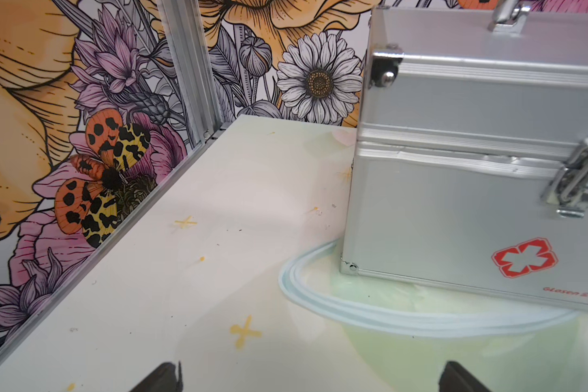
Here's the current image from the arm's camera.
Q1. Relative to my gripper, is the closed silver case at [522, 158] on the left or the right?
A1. Right.

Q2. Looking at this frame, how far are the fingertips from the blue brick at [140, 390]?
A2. I'd need a view that shows the blue brick, and this one doesn't.

